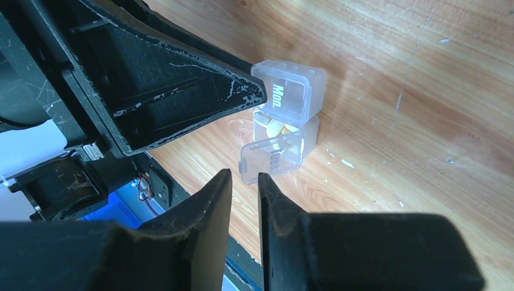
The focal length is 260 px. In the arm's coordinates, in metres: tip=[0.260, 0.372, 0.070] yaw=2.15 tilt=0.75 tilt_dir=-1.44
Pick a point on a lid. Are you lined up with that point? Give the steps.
Lid: at (272, 154)
Where the gripper would land, going straight down: (248, 171)
Gap right in the image: about 0.005 m
Gap up in the image: about 0.005 m
Image right, in the arm's axes = (cos(yaw), sin(yaw)) = (cos(2.15), sin(2.15)) = (-0.547, 0.837)
Image up, in the arm's axes = (-sin(yaw), cos(yaw)) = (-0.837, -0.547)
Move = gap right * image right + gap up * image up = 0.005 * (-0.547, 0.837) + 0.005 * (-0.837, -0.547) = (-0.007, 0.001) m
New position = tip + move = (0.260, 0.372) + (-0.007, 0.001) = (0.253, 0.373) m
Distance to move = sqrt((-0.007)^2 + 0.001^2) = 0.007 m
Lined up (within 0.02 m)? 0.007 < 0.02, so yes
